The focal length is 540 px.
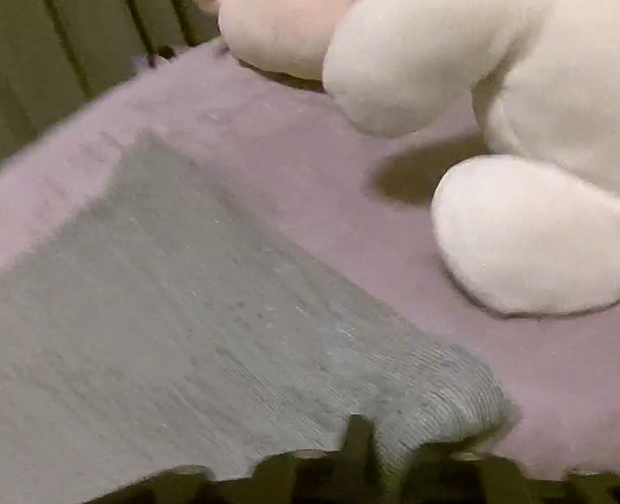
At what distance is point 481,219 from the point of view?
0.640ft

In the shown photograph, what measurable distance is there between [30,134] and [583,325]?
1292 millimetres

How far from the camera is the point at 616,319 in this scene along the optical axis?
19.8 centimetres

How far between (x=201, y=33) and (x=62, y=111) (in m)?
0.435

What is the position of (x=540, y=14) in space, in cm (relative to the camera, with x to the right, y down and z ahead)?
(7.8, -8.6, 16.7)

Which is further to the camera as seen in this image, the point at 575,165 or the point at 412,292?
the point at 412,292

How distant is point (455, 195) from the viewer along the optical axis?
20.1cm

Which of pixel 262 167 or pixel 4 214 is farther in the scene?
pixel 4 214

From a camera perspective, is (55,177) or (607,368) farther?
(55,177)

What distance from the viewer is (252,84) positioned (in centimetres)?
46.2

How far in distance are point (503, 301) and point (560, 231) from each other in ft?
0.120

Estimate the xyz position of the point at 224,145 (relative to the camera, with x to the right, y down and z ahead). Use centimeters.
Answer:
(-6.3, -7.7, 38.4)

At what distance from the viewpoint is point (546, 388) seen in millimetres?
184

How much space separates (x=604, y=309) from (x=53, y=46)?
4.277 ft

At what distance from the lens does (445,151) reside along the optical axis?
309mm

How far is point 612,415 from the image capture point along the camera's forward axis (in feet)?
0.547

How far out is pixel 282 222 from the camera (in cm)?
29.5

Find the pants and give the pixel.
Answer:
(149,320)
